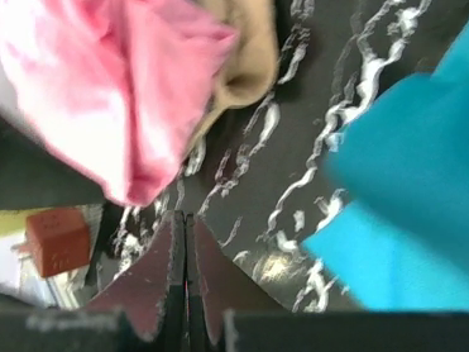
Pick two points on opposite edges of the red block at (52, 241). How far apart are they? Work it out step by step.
Physical size ≈ 6.8 cm
Opposite edges: (28, 249), (88, 231)
Size in pixels = √((88 - 28)² + (249 - 231)²) = 63 px
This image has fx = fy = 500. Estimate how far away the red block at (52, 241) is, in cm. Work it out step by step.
Distance from the camera = focal length · physical size / size in pixels = 500 · 6.8 / 63 = 54.0 cm
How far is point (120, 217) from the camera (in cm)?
51.9
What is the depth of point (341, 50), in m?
0.268
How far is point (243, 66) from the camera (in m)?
0.310
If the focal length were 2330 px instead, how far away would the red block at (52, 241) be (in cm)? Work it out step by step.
Distance from the camera = focal length · physical size / size in pixels = 2330 · 6.8 / 63 = 251.5 cm
